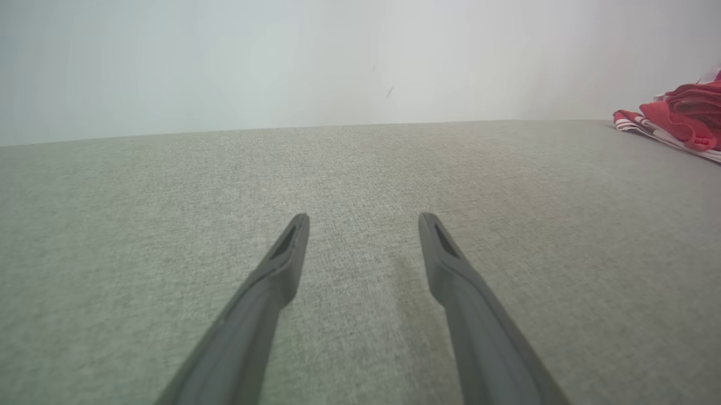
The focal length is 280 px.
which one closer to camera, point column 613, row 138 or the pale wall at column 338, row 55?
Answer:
Point column 613, row 138 is the nearer one.
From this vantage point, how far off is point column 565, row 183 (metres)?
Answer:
It's roughly 0.189 metres from the lens.
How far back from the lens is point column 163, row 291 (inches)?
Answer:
3.8 inches from the camera.
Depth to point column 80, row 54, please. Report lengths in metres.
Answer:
Close to 0.298 metres.
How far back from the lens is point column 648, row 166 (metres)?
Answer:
That's 0.241 metres.
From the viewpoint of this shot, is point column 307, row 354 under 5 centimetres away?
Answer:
No
